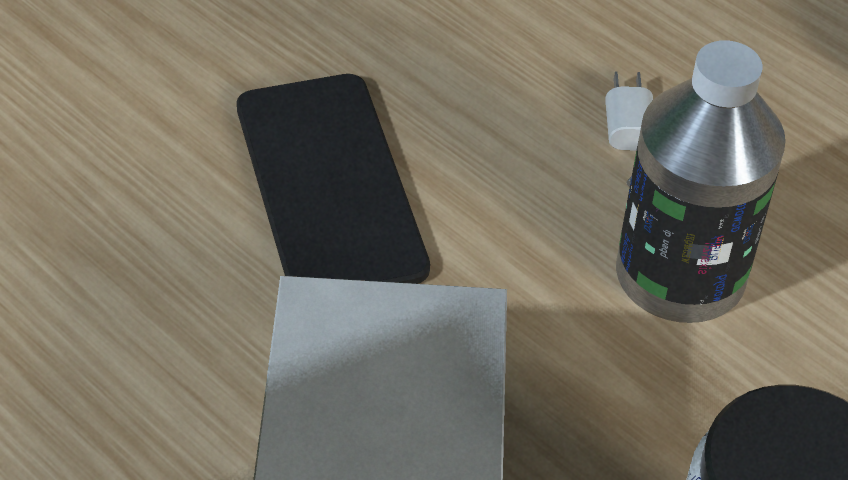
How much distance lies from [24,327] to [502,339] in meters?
0.25

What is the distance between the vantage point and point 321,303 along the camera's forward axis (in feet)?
2.52

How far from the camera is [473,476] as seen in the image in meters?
0.71

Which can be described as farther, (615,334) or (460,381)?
(615,334)

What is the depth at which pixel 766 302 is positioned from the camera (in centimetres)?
88.8

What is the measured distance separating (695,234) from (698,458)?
0.557 ft

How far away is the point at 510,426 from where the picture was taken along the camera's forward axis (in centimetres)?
83.4

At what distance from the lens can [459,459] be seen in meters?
0.72

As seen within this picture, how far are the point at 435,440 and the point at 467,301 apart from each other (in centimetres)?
7.5

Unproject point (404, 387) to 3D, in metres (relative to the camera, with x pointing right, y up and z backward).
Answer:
(-0.008, -0.063, -0.742)

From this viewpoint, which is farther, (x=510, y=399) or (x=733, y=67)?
(x=510, y=399)

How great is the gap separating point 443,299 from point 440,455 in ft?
0.27

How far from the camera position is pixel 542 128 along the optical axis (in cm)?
96.2

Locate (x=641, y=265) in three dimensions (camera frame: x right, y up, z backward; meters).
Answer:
(0.108, -0.013, -0.863)

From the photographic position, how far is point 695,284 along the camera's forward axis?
854 mm

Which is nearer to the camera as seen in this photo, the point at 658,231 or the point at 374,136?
the point at 658,231

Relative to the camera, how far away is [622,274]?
886 mm
